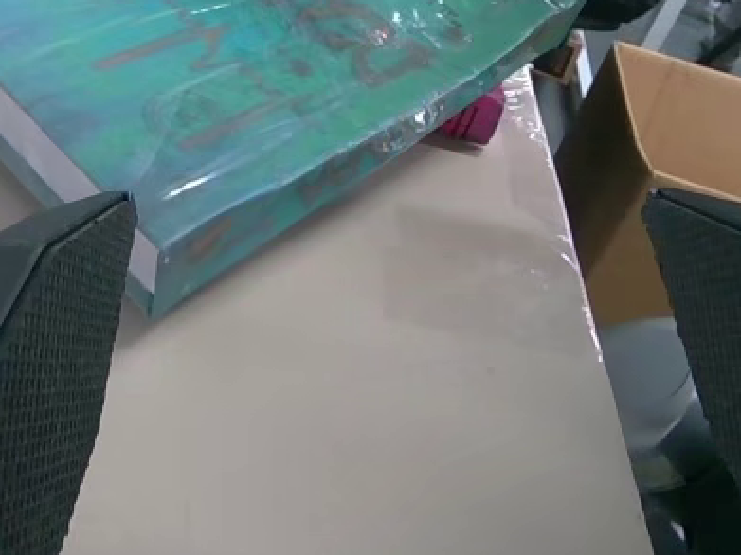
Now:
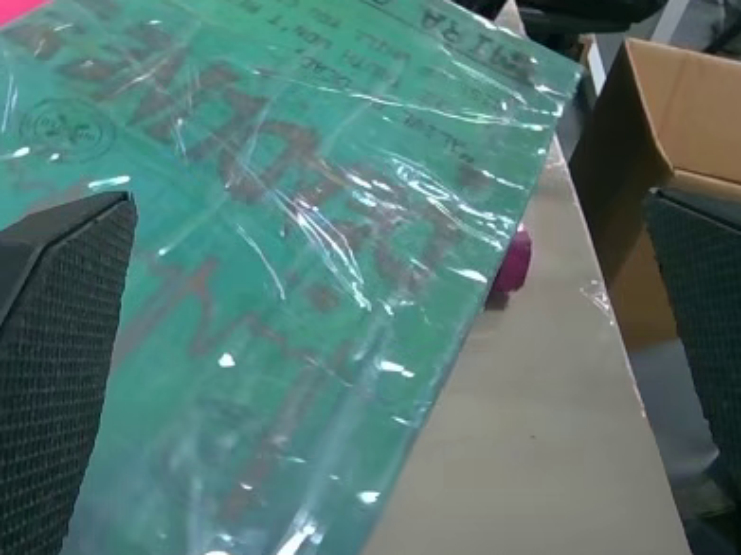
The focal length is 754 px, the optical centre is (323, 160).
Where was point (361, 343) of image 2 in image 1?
moved
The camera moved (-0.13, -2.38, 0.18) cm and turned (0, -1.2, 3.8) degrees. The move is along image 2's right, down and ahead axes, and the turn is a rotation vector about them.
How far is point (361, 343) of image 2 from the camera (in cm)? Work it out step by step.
Match in image 1: it moved, so can't triangulate
Estimated depth ≈ 18.0 cm
